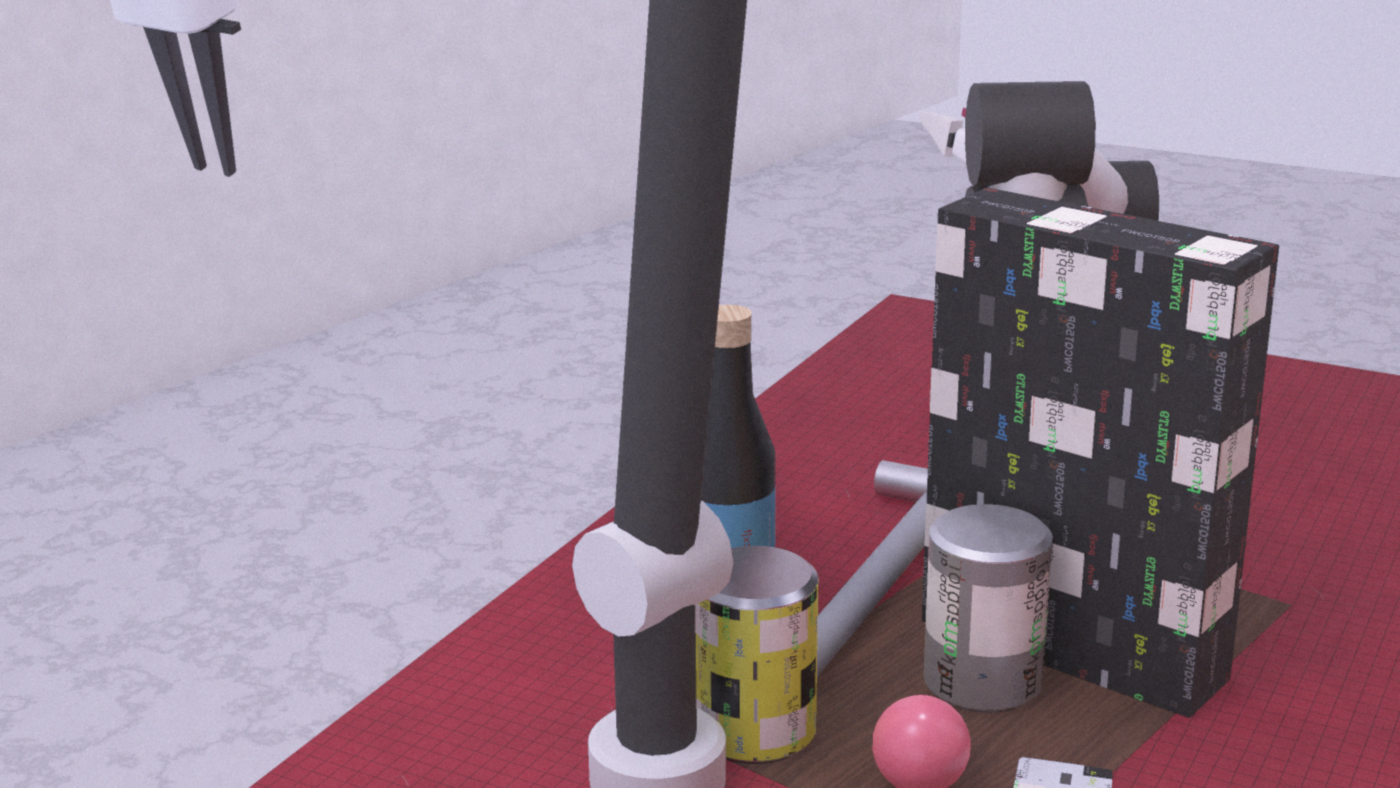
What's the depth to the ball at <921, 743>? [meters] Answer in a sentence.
The distance between the lens and the ball at <921, 743> is 1.04 m.

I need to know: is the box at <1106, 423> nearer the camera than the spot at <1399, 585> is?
yes

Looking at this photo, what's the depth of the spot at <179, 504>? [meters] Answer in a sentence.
The spot at <179, 504> has a depth from the camera of 3.44 m.

